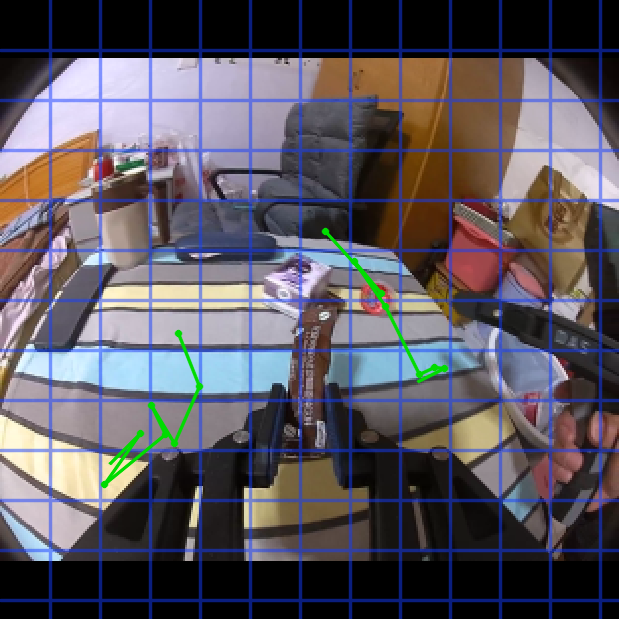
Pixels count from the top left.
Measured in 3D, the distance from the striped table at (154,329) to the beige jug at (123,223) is 162mm.
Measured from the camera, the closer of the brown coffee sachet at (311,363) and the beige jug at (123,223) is the brown coffee sachet.
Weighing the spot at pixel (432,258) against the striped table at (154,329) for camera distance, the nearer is the striped table at (154,329).
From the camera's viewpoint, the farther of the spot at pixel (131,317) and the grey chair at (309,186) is the grey chair at (309,186).
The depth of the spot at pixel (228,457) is 66mm.
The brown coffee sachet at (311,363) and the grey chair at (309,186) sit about 599mm from each other.
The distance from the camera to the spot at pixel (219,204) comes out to 636mm.
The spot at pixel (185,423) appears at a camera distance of 147mm.
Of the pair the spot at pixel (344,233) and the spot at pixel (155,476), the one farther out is the spot at pixel (344,233).
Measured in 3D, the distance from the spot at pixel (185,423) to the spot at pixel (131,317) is 140mm.
